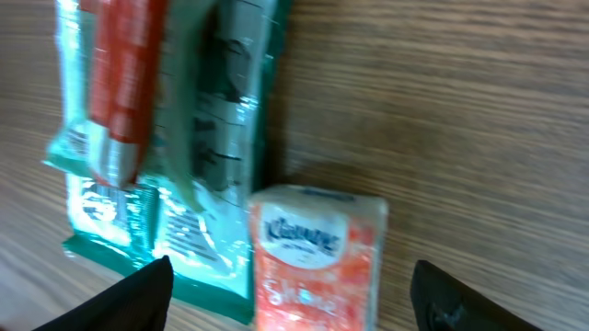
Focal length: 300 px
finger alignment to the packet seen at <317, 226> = right by 0.010 m, then up by 0.003 m
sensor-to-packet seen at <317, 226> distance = 0.112 m
